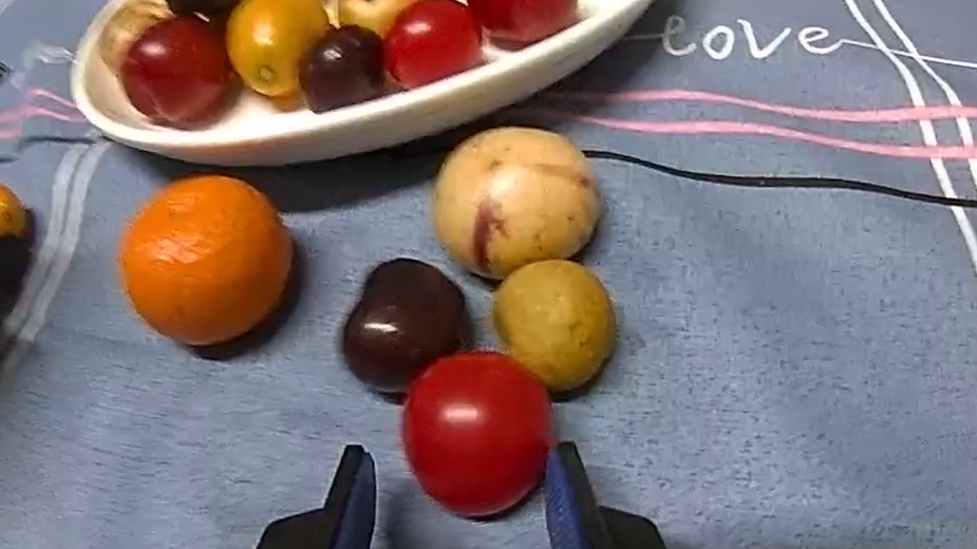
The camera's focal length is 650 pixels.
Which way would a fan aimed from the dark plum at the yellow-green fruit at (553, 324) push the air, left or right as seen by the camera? right
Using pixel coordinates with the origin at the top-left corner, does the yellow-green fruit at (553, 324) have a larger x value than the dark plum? yes
